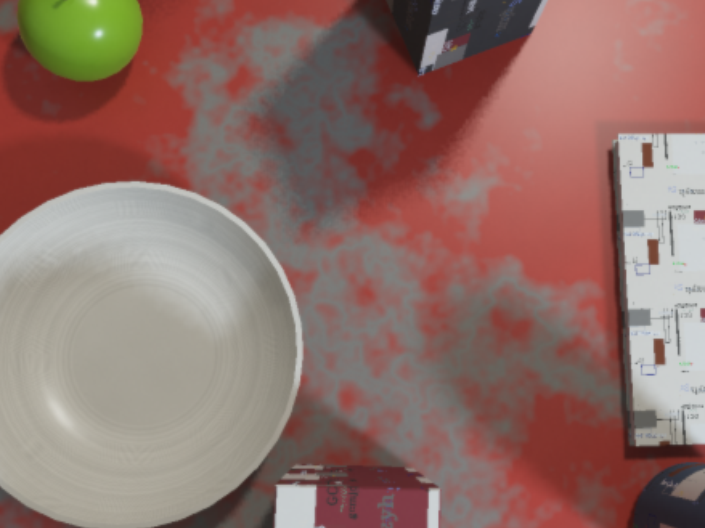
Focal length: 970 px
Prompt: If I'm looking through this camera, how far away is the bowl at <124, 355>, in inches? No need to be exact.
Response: 21

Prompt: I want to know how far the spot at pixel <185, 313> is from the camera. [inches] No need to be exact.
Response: 21

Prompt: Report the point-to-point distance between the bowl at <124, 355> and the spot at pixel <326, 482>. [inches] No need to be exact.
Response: 7

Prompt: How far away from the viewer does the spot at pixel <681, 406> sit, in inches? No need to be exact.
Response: 21

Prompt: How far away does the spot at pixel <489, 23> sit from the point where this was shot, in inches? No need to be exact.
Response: 21

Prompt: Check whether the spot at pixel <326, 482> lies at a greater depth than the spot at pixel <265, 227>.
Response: No

